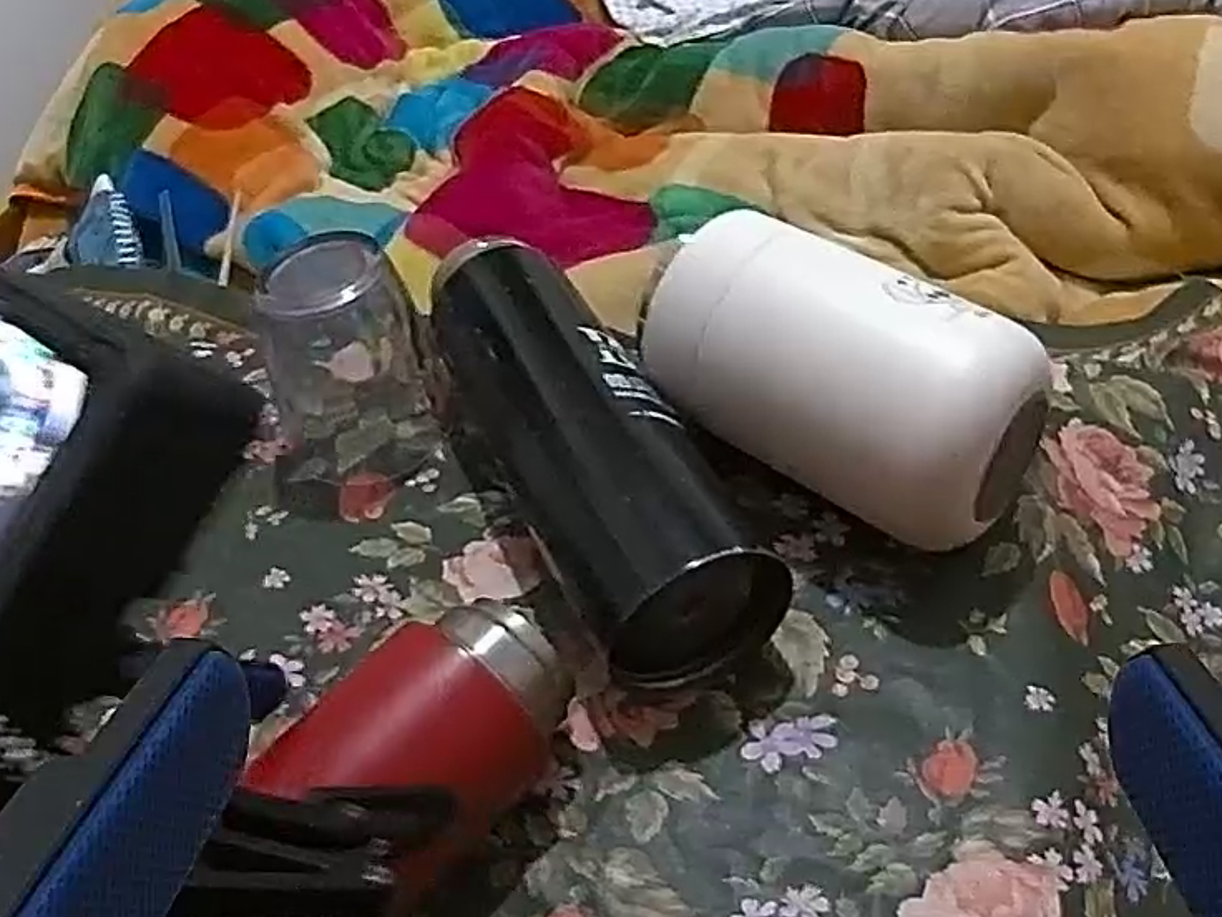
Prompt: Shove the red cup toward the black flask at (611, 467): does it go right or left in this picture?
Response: right

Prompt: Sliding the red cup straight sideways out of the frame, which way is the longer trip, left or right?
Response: right

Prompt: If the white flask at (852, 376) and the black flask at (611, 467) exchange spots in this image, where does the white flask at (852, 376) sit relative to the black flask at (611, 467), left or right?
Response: left

